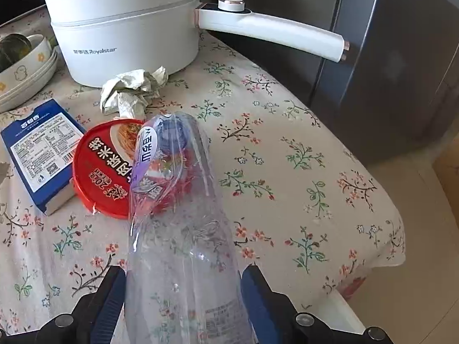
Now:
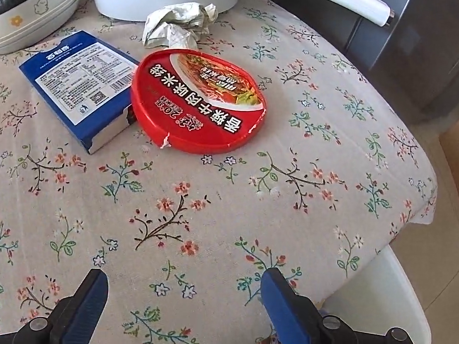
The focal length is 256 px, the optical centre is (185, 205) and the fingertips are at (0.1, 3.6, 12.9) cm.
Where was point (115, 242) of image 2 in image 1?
[58, 289]
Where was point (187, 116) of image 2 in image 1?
[115, 186]
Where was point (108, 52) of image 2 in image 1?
[66, 123]
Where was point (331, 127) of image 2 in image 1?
[266, 182]
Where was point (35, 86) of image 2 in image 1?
[9, 153]
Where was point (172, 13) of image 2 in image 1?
[121, 82]
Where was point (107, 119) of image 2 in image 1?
[57, 188]
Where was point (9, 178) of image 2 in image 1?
out of view
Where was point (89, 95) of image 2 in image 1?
[46, 166]
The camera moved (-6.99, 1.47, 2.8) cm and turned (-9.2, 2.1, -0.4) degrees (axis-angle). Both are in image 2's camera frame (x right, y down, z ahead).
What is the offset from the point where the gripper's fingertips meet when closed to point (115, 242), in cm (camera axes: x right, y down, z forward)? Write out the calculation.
In image 1: (58, 289)
Lens distortion: too large to triangulate
Estimated depth ≈ 17.3 cm
Right of the camera ≈ -4.9 cm
Down from the camera ≈ 2.6 cm
From the fingertips = (right, down, depth) − fingertips = (-4.9, 2.6, 17.3) − (0.1, 3.6, 12.9) = (-5.0, -1.0, 4.4) cm
Between the fingers? no
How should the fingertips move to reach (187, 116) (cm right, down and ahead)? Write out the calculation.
In image 1: (115, 186)
Lens distortion: small
Without the rotation = (115, 186) rotated by (9.2, -2.1, 0.4) degrees = (103, 143)
Parallax in x = 103 − 187 = -84 px
Pixels from centre = 103 − 185 = -82 px
Depth = (focal length × move right − pixels from centre × move ahead) ÷ parallax = (256 × (-6.99) − (-82) × 2.8) ÷ (-84) = (-1789.44 − (-229.6)) ÷ (-84) = -1559.84 ÷ (-84) = 18.6 cm
Right of the camera ≈ 0.2 cm
Down from the camera ≈ -6.8 cm
From the fingertips = (right, down, depth) − fingertips = (0.2, -6.8, 18.6) − (0.1, 3.6, 12.9) = (0.1, -10.4, 5.7) cm
Between the fingers? no
